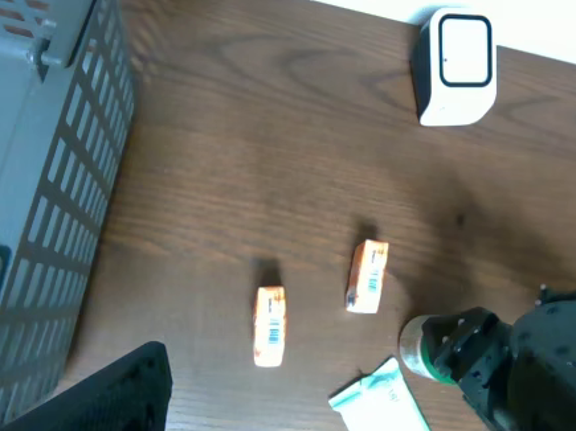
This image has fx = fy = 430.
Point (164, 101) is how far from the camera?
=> Depth: 507 millimeters.
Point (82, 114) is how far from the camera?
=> Depth: 308 millimeters.
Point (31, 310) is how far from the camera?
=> Depth: 282 millimeters.
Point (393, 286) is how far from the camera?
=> Depth: 496 millimeters.
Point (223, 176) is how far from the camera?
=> Depth: 497 millimeters.
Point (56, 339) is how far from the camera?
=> Depth: 355 millimeters.
